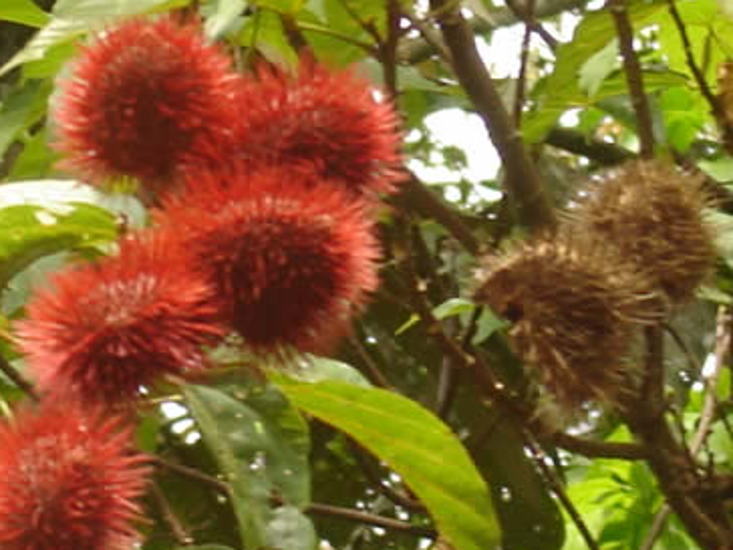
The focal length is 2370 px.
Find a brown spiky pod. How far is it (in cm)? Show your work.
Position in the image: (570, 313)
Edge pixels: (512, 246), (625, 377)
Apparent size = √((625 − 512)² + (377 − 246)²) = 173 px
Physical size ≈ 4.7 cm
Depth = focal length × physical size ÷ apparent size = 2370 × 4.7 ÷ 173 = 64.4 cm
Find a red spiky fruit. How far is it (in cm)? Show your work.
Position in the image: (278, 254)
Edge pixels: (182, 194), (357, 307)
Apparent size = √((357 − 182)² + (307 − 194)²) = 208 px
Physical size ≈ 5.0 cm
Depth = focal length × physical size ÷ apparent size = 2370 × 5.0 ÷ 208 = 57.0 cm
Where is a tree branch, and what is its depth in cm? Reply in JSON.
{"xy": [486, 101], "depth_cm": 74.9}
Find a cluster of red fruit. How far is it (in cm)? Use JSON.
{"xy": [170, 281], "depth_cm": 55.4}
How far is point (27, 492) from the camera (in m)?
0.544
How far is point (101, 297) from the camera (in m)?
0.562
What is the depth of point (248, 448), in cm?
57.5
